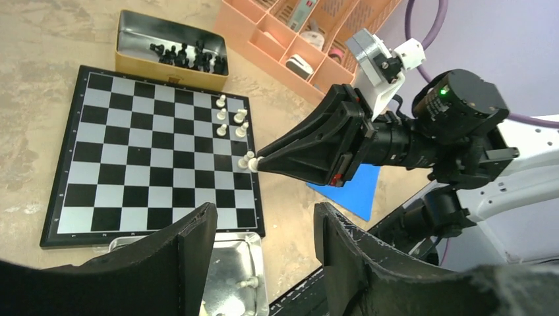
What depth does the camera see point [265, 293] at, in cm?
40.2 cm
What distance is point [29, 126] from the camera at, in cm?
38.4 cm
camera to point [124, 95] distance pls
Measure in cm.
45.0 cm
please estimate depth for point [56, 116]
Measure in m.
0.405 m
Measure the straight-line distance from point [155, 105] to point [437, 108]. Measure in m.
0.413 m
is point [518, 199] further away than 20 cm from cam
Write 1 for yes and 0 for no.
1
